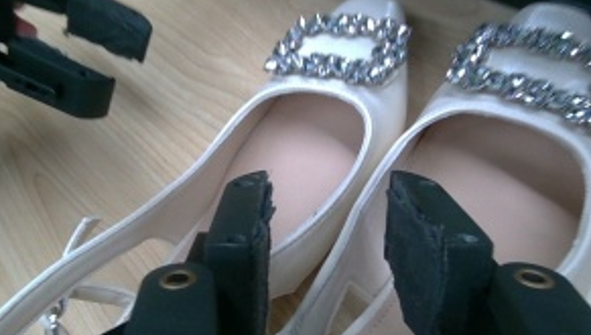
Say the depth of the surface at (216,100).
251 mm
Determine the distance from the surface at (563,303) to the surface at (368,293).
117 mm
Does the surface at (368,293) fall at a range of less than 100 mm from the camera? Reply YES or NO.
NO
